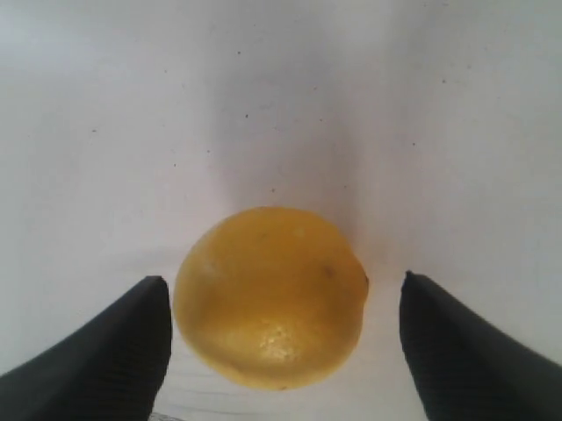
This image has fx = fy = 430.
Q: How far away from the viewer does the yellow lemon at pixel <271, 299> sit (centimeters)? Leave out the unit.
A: 11.4
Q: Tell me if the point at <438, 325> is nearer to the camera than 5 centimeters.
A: Nope.
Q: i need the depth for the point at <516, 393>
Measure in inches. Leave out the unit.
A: 2.6
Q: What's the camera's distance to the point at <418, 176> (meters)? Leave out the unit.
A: 0.154
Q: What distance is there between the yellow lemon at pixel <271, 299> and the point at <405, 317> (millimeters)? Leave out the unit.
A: 36
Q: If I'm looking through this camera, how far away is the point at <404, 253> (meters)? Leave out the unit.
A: 0.155
